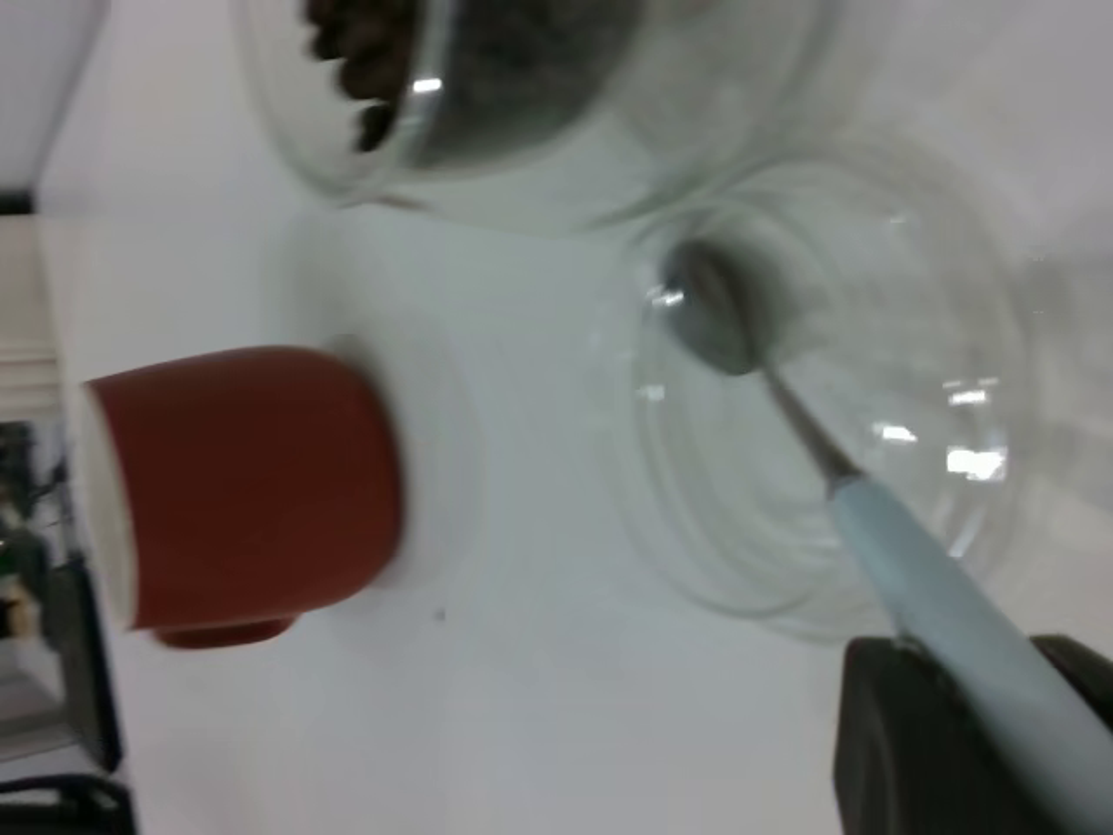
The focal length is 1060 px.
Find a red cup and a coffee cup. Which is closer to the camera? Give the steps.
Red cup: pixel (246, 487), depth ≈ 32.3 cm
Coffee cup: pixel (486, 89), depth ≈ 15.7 cm
Compare the depths: 15.7 < 32.3
Answer: coffee cup
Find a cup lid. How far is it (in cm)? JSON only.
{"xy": [818, 399], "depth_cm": 19.5}
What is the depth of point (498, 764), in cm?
32.8
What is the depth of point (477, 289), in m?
0.296
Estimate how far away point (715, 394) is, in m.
0.218
